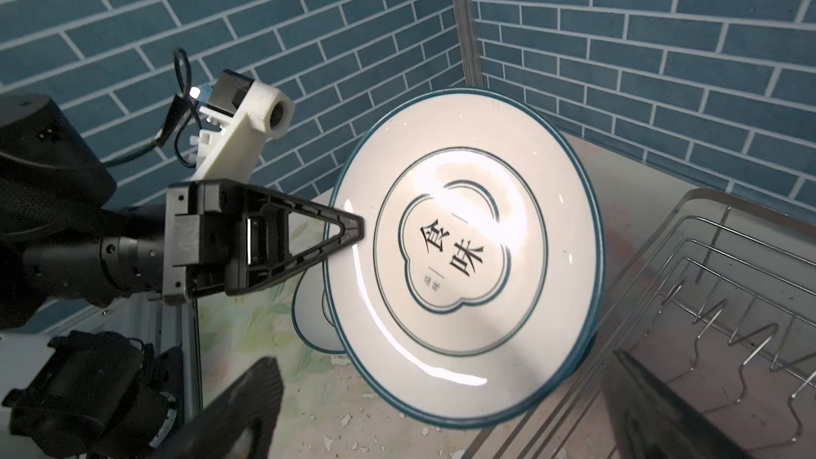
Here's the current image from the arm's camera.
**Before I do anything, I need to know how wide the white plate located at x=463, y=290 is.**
~15.1 cm.

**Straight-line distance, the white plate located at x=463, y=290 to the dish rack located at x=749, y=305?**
~37.4 cm.

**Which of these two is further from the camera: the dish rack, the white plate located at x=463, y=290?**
The dish rack.

